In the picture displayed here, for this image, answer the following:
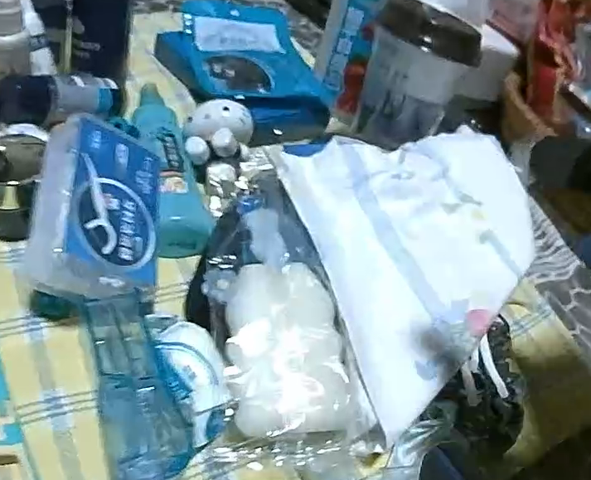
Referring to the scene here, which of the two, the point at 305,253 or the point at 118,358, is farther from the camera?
the point at 305,253

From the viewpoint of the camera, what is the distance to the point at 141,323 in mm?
196

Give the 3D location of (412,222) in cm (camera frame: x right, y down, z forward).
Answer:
(6.6, -1.1, 28.1)

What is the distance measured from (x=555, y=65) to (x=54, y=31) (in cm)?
49.8

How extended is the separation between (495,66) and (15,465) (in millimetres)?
576

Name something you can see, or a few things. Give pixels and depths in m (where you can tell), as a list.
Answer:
- floss-pick box [99, 211]: 0.215 m
- white bottle [365, 5]
- white plastic bag [410, 244]: 0.271 m
- lidded cup [419, 70]: 0.321 m
- clear blue bottle [142, 402]

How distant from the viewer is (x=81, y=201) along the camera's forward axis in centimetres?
20.9

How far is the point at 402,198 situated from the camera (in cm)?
28.7

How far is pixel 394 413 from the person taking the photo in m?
0.21

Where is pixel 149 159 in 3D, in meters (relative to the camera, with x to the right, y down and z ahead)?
(-0.075, -0.043, 0.257)

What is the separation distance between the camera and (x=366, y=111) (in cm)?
36.9

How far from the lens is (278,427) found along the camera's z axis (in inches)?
7.57

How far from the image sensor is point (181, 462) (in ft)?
0.53

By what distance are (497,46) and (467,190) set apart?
0.32 metres

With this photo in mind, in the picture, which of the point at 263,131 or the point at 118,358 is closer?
the point at 118,358

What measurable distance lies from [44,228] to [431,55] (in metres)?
0.25

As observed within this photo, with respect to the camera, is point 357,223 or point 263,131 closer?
point 357,223

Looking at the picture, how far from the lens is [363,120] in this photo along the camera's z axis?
0.37m
